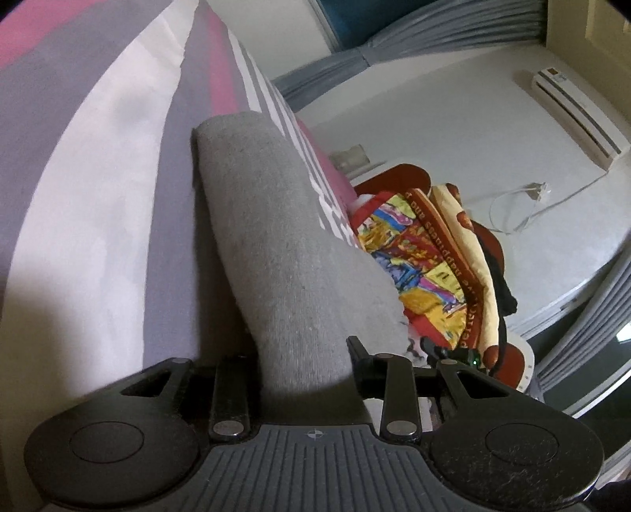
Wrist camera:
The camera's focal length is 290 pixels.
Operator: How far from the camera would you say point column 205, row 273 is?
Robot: Relative to the camera, point column 205, row 273 sits at a depth of 12.4cm.
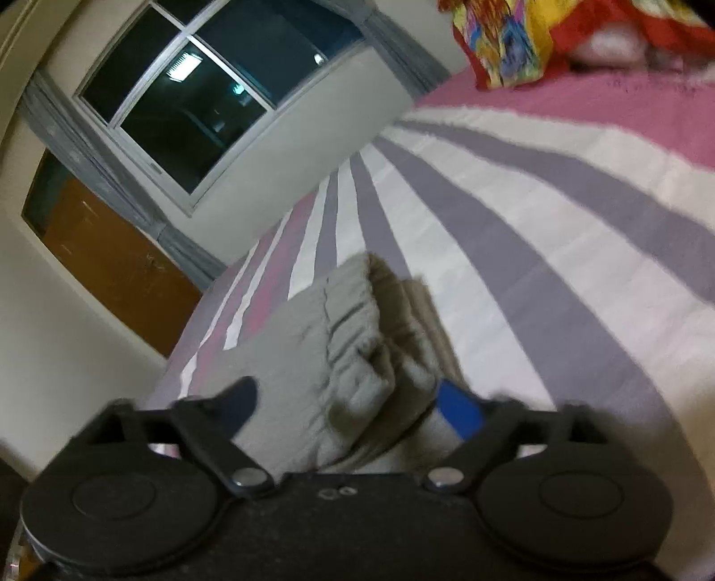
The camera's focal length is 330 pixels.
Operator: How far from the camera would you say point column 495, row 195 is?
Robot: Relative to the camera, point column 495, row 195 sits at a depth of 31.3cm.
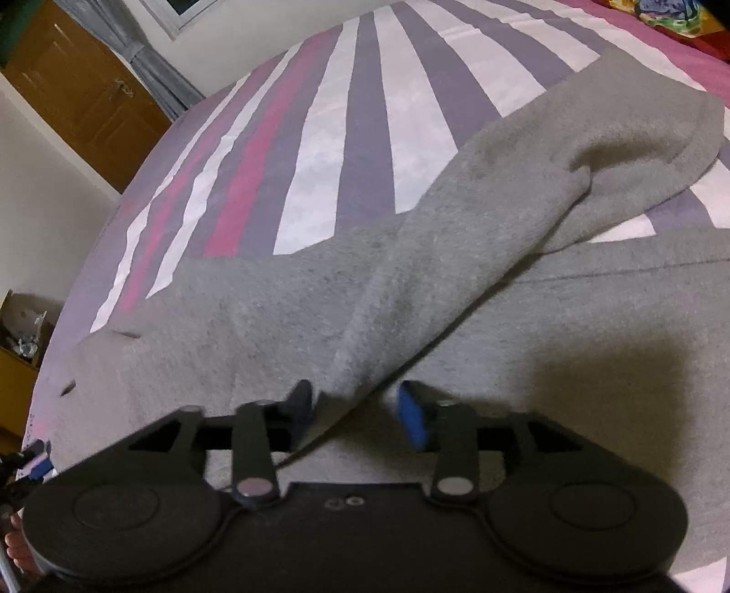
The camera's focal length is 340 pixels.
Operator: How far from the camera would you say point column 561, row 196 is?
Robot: Relative to the camera, point column 561, row 196 sits at a depth of 15.2cm.
